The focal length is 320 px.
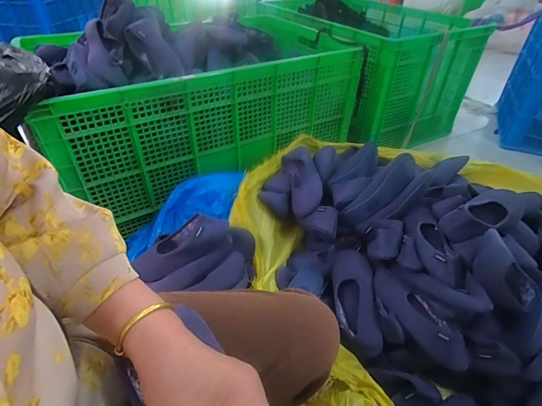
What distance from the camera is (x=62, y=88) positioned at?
981 mm

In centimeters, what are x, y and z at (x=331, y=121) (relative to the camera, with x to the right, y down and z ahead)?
(23.3, -31.7, 124.9)

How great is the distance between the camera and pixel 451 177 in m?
1.082

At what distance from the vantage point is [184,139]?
95.3 centimetres

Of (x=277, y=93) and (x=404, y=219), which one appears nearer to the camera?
(x=404, y=219)

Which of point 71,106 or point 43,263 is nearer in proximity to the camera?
point 43,263

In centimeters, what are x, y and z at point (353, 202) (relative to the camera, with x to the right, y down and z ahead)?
(22.8, -0.1, 88.7)

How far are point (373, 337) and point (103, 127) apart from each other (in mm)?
814

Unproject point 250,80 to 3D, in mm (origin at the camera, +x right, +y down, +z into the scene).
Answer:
(-62, -363, 956)

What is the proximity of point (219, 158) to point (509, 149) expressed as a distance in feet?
5.121

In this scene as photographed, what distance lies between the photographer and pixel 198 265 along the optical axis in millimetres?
748

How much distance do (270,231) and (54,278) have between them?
2.183 ft

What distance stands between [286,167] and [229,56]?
421 mm

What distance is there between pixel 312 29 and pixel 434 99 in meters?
0.755

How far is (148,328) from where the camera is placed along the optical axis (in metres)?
0.246

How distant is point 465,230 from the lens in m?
0.746

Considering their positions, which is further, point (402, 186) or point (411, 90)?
point (411, 90)

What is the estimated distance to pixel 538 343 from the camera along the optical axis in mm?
668

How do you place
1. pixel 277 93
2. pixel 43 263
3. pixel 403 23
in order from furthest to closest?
pixel 403 23 → pixel 277 93 → pixel 43 263

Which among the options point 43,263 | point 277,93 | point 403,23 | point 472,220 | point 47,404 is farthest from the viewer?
point 403,23

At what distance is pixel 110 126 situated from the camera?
81.2 centimetres

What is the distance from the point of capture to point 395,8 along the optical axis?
73.79 inches

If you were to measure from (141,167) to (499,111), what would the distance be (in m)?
2.116
